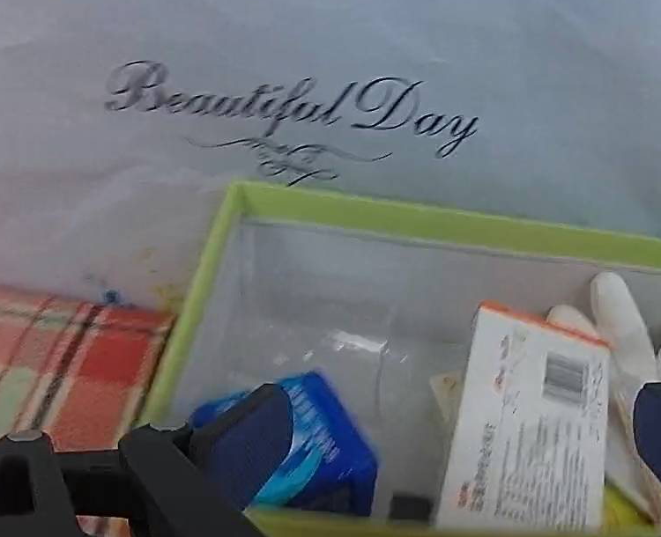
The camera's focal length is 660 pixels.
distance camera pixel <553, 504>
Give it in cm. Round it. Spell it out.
Twenty-two centimetres.
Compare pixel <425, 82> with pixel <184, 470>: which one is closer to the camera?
Pixel <184, 470>.
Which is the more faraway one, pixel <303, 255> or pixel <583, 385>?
Pixel <303, 255>.
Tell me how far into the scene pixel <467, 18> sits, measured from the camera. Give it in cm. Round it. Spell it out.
Twenty-five centimetres.
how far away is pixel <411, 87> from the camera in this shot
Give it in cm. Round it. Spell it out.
Twenty-eight centimetres.
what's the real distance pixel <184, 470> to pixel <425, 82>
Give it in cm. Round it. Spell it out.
Twenty-two centimetres.
